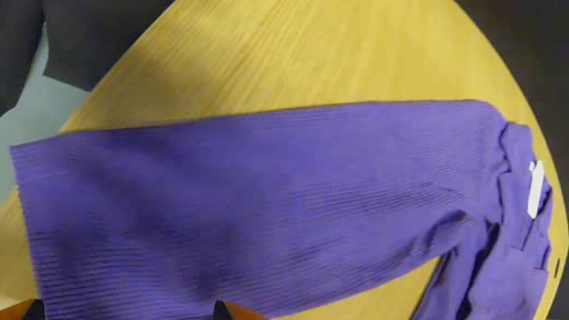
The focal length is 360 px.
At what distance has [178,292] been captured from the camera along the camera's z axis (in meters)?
0.163

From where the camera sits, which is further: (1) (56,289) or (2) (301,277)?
(2) (301,277)

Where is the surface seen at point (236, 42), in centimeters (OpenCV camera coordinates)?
(-2.5, -8.5, 21.5)

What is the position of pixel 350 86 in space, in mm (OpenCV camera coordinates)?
(55, -62, 266)

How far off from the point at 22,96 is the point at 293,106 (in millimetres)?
556

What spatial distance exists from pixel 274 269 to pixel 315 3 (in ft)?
0.751

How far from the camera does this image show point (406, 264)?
268mm

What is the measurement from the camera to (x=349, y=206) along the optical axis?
24.0 centimetres

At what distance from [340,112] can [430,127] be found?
0.430 feet

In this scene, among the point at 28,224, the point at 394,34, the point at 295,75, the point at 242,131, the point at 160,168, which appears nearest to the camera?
the point at 28,224

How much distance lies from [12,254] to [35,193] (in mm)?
36

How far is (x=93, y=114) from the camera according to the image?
0.512 feet

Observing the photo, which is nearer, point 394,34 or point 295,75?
point 295,75

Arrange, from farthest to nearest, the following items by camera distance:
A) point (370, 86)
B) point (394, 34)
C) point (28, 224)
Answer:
point (394, 34) → point (370, 86) → point (28, 224)

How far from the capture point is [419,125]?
0.316 meters

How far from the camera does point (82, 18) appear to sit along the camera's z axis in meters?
0.532

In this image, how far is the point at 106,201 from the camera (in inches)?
5.93

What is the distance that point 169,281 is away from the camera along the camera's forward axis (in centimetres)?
16.2

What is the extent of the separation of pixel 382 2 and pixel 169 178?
31.3 centimetres

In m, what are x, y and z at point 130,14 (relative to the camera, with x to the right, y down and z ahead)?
(-0.254, -0.310, 0.556)

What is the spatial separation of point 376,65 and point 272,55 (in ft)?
0.368

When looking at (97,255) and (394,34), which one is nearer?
(97,255)

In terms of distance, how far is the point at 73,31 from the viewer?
1.799 feet
